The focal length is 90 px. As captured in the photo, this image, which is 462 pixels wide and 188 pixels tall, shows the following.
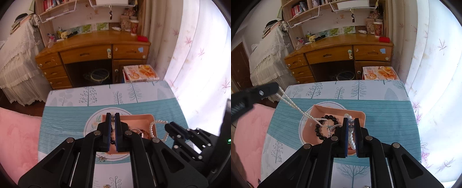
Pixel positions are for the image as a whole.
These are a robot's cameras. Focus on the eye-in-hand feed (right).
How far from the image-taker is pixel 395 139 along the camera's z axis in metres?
0.230

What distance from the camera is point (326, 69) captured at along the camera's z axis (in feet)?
3.715

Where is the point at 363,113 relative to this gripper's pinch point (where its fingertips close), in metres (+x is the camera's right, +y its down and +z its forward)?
(0.036, 0.004, 0.124)

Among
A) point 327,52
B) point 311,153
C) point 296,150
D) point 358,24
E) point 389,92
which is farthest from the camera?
point 358,24

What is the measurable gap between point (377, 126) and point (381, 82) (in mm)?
208

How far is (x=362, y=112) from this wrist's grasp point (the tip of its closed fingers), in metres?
0.129

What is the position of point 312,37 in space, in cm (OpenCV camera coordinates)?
(-51.3, -84.3, 91.0)

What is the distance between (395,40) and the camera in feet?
1.883

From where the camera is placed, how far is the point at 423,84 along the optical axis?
0.293 meters

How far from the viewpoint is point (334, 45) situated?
2.151 feet

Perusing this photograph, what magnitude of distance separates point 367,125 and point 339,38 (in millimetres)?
905

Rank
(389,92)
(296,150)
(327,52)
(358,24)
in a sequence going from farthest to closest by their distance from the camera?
(358,24) → (327,52) → (389,92) → (296,150)

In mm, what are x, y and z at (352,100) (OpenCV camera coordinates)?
(11, 5, 343)

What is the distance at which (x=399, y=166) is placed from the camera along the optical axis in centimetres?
4.1

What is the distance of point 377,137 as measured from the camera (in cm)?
24.6

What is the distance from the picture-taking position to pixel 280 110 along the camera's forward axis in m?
0.361

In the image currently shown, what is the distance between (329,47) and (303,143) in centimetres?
75.1

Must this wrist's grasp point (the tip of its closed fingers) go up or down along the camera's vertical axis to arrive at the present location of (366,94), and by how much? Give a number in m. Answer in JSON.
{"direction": "up", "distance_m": 0.056}

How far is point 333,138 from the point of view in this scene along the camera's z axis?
0.252ft

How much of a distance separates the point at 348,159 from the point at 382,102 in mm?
232

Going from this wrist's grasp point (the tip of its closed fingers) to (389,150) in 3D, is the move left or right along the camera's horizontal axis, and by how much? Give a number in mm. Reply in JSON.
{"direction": "right", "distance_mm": 34}

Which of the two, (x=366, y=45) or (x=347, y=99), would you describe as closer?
(x=347, y=99)

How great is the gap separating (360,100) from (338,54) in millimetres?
587

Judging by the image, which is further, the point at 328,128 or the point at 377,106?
the point at 377,106

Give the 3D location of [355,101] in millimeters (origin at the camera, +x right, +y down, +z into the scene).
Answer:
(22, 8, 339)

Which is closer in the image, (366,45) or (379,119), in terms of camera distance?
(379,119)

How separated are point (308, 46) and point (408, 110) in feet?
3.513
